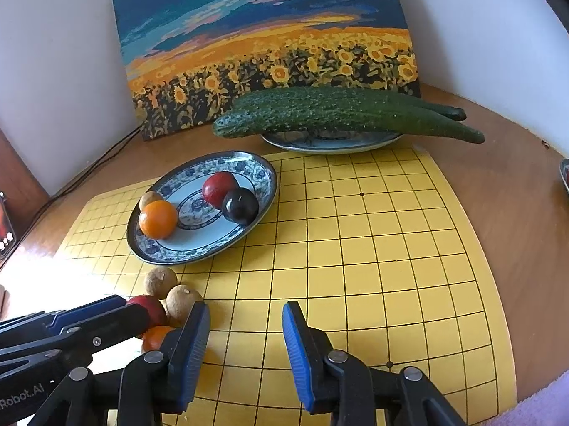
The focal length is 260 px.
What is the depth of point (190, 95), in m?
0.373
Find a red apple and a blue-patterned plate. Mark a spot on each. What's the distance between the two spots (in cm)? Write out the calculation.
Red apple: pixel (216, 187), depth ≈ 20.2 cm
Blue-patterned plate: pixel (204, 232), depth ≈ 21.2 cm
Difference in the image plane ≈ 3.7 cm
Depth difference = 21.2 - 20.2 = 1.0 cm
Total distance = √(difference in the image plane² + depth difference²) = √(3.7² + 1.0²) = 3.8 cm
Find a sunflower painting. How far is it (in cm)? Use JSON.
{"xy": [206, 34], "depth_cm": 30.7}
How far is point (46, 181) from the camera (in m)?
0.451
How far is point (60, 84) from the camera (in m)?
0.354
